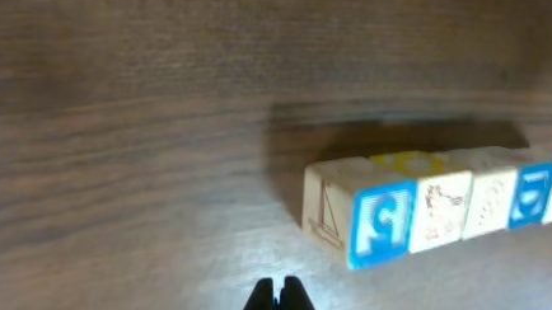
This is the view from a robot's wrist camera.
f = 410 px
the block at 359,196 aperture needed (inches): 1.6
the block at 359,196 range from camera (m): 0.137
